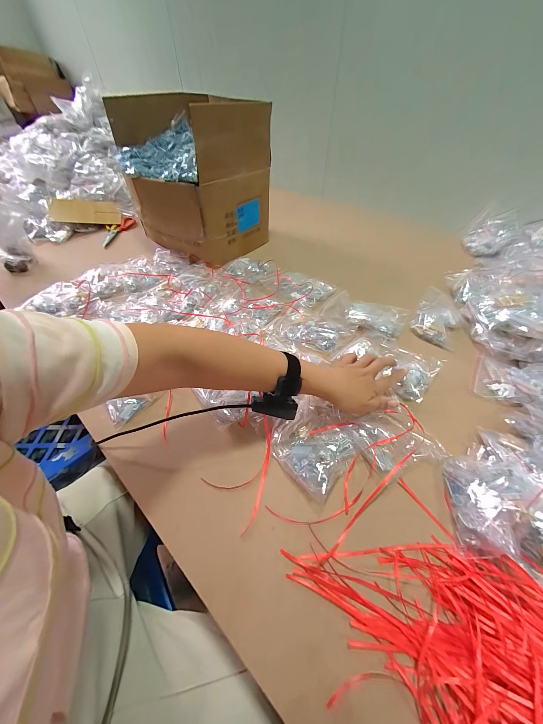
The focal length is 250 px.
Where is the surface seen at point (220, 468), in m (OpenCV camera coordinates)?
(-0.078, 0.161, 0.383)

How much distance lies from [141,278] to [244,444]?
0.576 m

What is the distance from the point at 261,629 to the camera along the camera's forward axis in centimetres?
27.3

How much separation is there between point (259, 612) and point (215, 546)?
0.084 metres

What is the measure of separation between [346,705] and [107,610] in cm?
29.4

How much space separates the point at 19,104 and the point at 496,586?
120.92 inches

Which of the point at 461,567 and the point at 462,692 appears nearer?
the point at 462,692

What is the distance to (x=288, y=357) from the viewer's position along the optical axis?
366 millimetres

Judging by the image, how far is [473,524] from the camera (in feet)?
1.016

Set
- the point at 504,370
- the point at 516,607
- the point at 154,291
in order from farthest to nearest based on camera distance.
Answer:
the point at 154,291, the point at 504,370, the point at 516,607

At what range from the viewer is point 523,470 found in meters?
0.336

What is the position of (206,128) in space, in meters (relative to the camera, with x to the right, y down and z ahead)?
(-0.142, -0.508, 0.548)

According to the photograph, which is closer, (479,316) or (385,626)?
(385,626)

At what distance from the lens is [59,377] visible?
194mm

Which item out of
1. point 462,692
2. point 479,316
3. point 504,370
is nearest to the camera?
point 462,692

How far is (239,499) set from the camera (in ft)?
1.171

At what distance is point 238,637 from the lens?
0.270 metres

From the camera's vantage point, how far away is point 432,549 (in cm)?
31.3

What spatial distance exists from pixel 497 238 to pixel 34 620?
1.202 metres

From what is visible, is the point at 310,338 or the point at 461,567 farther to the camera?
the point at 310,338

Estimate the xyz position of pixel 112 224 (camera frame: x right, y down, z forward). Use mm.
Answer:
(-601, -518, 949)

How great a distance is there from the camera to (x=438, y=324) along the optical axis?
0.561m

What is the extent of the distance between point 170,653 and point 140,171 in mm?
1013
